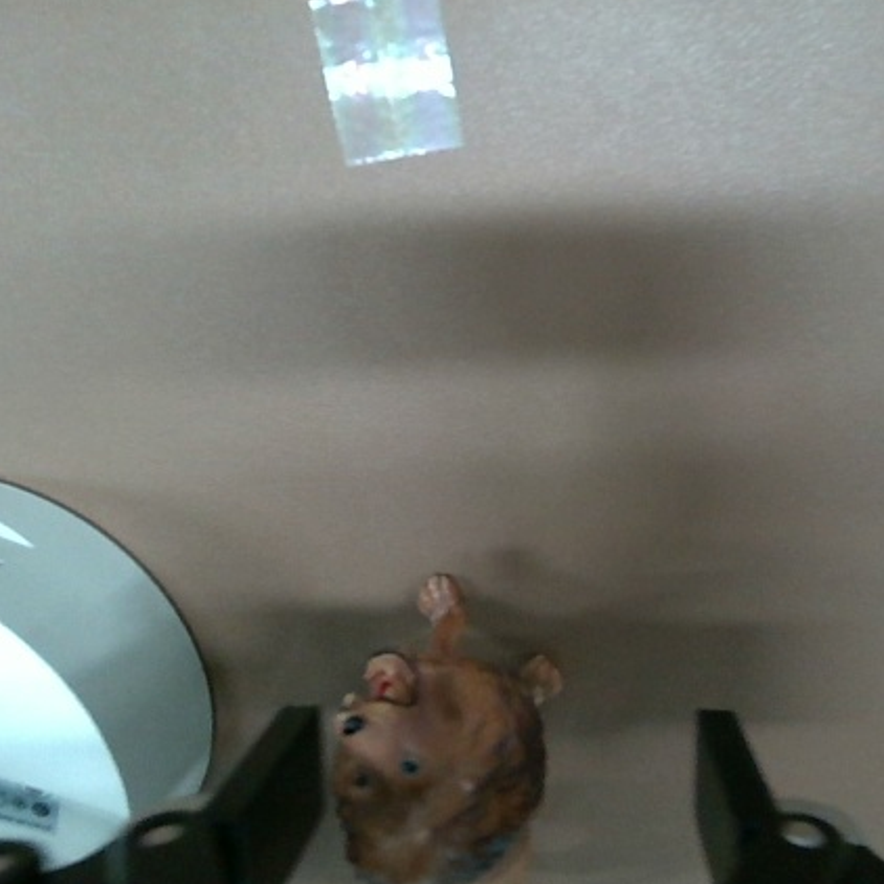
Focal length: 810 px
Give the lateral move that would center the gripper on the lion statue. [cm] A rough figure will do.
About 1 cm to the left, I think.
